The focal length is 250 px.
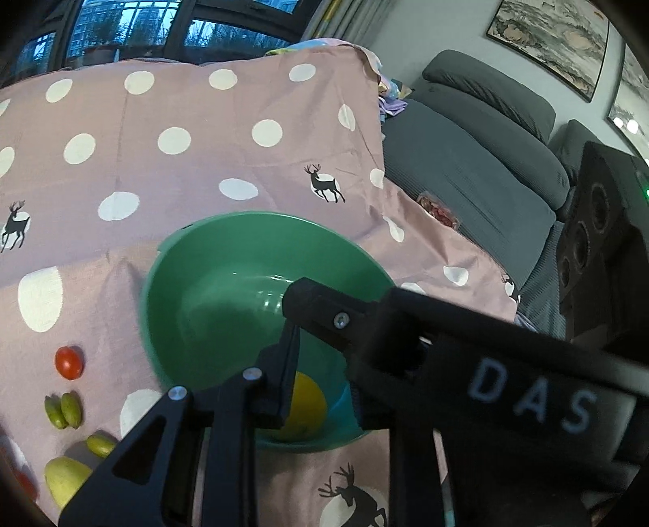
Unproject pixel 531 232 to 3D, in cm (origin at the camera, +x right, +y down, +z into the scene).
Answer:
(57.8, -9.3, 51.2)

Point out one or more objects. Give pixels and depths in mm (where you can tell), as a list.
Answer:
- yellow fruit (310, 405)
- matte pink dotted cloth (183, 182): 332 mm

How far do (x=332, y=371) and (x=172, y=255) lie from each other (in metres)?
0.162

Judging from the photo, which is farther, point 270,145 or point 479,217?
point 479,217

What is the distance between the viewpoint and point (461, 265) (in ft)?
1.687

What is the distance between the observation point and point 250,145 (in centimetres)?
45.2

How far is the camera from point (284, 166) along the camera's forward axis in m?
0.478

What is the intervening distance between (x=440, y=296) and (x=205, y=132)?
0.544 meters

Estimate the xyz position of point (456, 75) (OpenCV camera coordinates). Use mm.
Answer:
(481, -694, 612)

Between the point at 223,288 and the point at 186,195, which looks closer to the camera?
the point at 223,288

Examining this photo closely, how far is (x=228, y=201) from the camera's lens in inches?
13.60

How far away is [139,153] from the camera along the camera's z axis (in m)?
0.311

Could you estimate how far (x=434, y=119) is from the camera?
644mm

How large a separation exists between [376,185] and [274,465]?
58.9cm

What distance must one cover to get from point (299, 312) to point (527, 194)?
0.795 metres

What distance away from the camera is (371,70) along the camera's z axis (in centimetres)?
48.3

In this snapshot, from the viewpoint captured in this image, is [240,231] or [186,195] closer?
[240,231]

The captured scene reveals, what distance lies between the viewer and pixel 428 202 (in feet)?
1.788
